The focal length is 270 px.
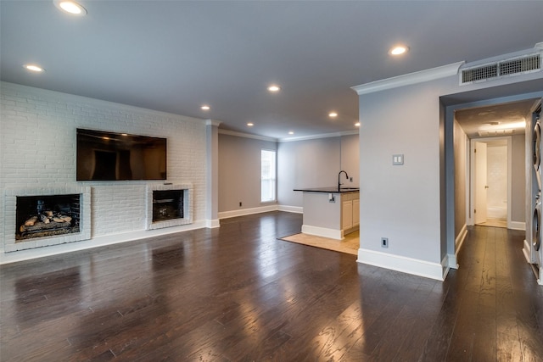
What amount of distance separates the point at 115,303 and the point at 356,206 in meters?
4.60

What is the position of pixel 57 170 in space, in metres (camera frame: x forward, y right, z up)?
(4.16, -3.33, 0.16)

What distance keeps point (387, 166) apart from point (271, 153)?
5983 mm

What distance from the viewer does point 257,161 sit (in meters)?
8.55

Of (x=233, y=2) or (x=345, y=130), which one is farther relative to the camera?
(x=345, y=130)

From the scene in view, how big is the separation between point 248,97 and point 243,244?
250cm

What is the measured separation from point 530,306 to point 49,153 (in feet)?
20.5

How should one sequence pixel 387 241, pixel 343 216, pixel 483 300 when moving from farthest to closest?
pixel 343 216
pixel 387 241
pixel 483 300

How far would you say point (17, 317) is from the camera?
231 centimetres

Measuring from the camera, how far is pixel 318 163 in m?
8.43

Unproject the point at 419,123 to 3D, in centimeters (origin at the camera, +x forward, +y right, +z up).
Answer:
(323, 179, 70)

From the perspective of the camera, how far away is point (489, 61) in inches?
110

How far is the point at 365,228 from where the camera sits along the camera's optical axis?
3693 mm

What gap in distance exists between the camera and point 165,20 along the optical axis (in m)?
2.17

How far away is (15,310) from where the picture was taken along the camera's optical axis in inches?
95.5

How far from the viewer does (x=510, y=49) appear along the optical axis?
2.59 m

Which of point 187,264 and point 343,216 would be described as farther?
point 343,216

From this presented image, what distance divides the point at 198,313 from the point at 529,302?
316 cm

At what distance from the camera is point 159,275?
3260mm

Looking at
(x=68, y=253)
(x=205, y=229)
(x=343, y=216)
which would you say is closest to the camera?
(x=68, y=253)

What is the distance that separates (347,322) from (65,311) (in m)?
2.49

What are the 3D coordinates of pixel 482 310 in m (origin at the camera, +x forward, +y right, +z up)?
(2.42, 1.91, -1.18)

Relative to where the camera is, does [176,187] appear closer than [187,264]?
No
